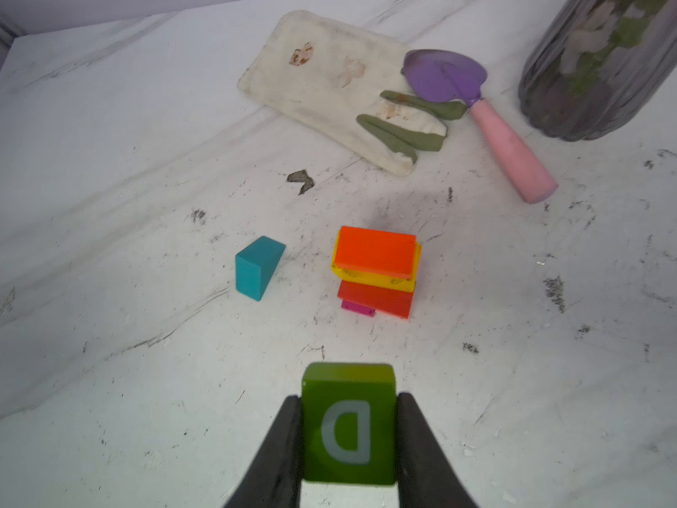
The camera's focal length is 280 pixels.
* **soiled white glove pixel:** x=331, y=88
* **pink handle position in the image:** x=508, y=149
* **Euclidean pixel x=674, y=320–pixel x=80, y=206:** 60cm.
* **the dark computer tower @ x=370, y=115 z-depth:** Not in this picture.
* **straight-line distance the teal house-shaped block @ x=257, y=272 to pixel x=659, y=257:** 34cm.
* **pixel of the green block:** x=348, y=424
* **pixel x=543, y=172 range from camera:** 24cm.
